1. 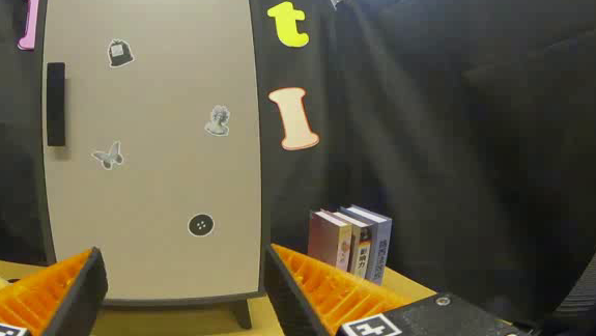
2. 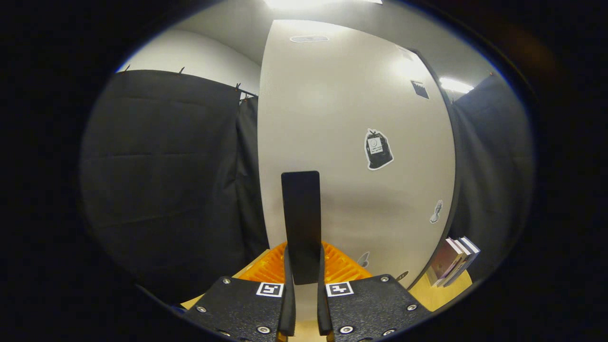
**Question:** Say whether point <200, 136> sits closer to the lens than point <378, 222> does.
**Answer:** no

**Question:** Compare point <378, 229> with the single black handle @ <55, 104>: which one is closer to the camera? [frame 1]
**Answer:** the single black handle @ <55, 104>

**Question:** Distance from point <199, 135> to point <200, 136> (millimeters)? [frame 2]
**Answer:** about 6 mm

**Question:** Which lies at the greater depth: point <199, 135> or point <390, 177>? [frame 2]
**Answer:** point <199, 135>

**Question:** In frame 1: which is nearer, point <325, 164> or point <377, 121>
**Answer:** point <377, 121>

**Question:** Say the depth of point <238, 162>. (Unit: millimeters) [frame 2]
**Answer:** about 1056 mm

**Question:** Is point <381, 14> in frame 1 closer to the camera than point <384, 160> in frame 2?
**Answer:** no

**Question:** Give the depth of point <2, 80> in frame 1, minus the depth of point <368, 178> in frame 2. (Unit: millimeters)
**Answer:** 677 mm

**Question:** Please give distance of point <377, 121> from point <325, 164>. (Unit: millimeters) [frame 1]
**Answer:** about 380 mm

